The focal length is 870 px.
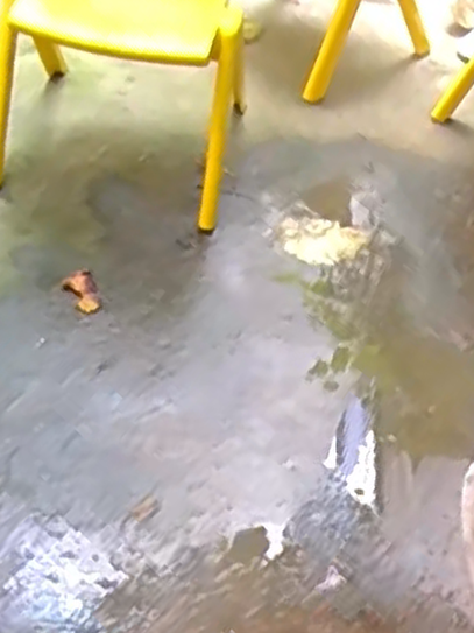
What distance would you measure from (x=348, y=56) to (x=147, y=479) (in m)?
0.862

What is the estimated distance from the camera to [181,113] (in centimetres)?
125.2

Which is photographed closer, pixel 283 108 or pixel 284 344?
pixel 284 344

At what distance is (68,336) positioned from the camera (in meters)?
1.070

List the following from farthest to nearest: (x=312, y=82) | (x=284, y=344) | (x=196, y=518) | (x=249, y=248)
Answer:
1. (x=312, y=82)
2. (x=249, y=248)
3. (x=284, y=344)
4. (x=196, y=518)

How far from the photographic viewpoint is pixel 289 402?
1001 mm

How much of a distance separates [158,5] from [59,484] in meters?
0.764

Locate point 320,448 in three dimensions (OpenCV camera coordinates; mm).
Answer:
(92, 143, 961)

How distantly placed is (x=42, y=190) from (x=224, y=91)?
0.284 meters

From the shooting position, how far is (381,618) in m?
0.884

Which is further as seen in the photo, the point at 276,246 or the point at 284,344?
the point at 276,246

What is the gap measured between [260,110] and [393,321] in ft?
1.547

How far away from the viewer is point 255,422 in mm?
982

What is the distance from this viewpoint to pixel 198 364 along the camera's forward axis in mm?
1051

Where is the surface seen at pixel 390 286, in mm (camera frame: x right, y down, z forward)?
(204, -40, 1151)

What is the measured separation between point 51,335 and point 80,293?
71 millimetres

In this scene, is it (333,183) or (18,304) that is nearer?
(18,304)

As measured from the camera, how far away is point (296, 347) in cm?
106.4

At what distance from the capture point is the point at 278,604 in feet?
2.855

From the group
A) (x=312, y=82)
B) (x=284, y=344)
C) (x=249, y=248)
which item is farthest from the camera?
(x=312, y=82)

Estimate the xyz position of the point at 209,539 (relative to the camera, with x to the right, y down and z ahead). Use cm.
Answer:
(-2.8, 22.2, 88.6)

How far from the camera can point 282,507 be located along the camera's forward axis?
92.2 cm

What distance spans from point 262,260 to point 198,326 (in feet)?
0.492
